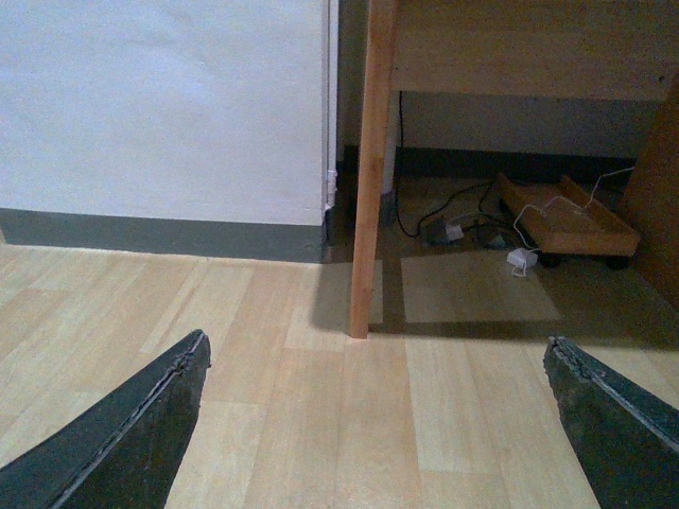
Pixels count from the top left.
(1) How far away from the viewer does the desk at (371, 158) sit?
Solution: Close to 27.4 inches.
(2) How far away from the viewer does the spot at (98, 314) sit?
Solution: Close to 35.6 inches.
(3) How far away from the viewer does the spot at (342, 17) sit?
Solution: Close to 36.1 inches.
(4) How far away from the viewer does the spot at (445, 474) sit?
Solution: Close to 24.4 inches.
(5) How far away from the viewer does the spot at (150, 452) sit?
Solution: Close to 3.0 inches.
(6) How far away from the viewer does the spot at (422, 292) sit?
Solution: Close to 39.9 inches.
